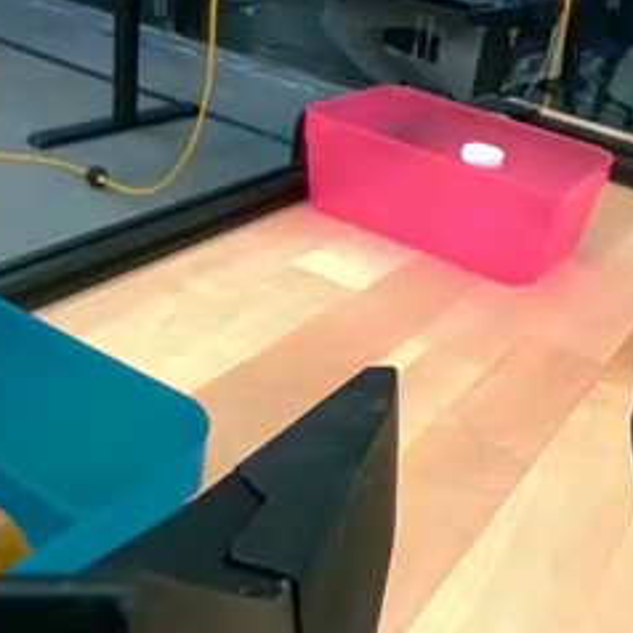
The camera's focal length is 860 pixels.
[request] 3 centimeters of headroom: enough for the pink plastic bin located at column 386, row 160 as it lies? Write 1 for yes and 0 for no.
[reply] 0
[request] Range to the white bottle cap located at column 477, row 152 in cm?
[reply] 61.2 centimeters
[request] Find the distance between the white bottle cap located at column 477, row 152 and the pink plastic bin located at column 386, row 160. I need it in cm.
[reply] 8.9 centimeters
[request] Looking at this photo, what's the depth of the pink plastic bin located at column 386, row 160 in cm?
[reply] 54.8 centimeters
